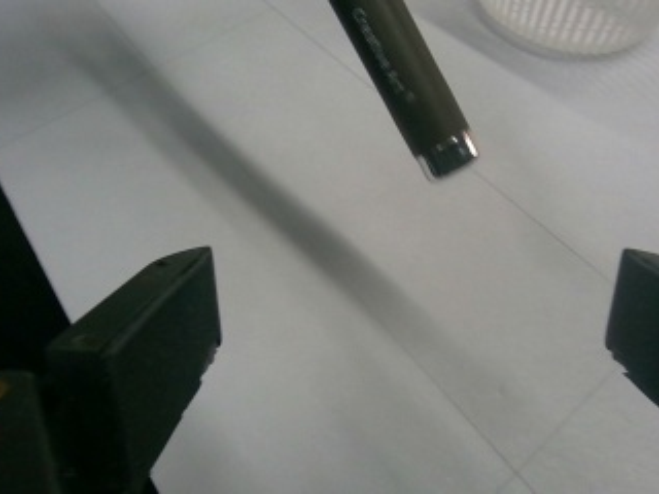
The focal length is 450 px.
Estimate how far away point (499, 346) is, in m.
0.19
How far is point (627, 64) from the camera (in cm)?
27.2
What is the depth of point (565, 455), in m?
0.17
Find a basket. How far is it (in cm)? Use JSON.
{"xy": [577, 23], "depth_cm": 25.5}
